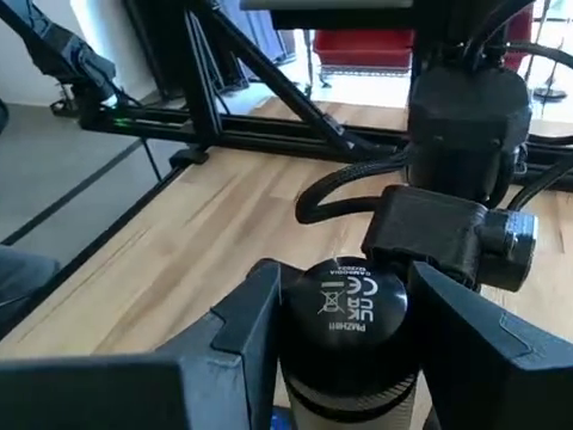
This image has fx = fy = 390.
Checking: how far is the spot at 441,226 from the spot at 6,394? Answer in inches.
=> roughly 5.9 in
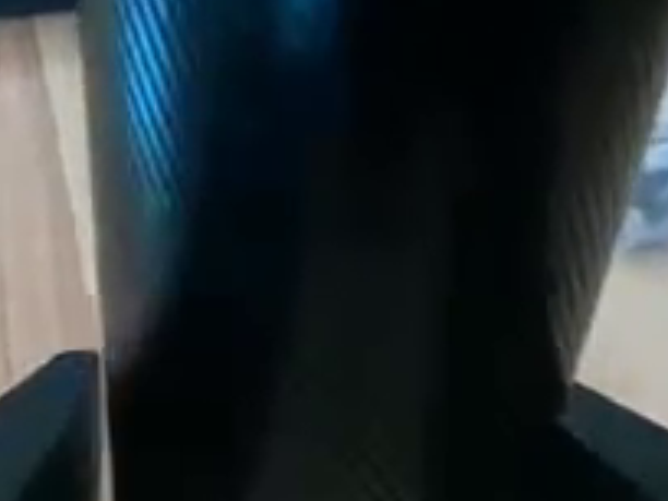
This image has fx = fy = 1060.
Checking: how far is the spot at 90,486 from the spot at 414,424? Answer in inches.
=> roughly 1.3 in
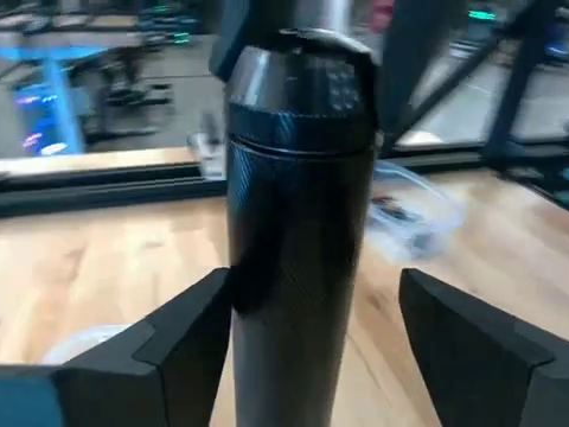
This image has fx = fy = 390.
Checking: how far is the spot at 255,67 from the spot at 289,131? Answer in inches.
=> roughly 0.6 in
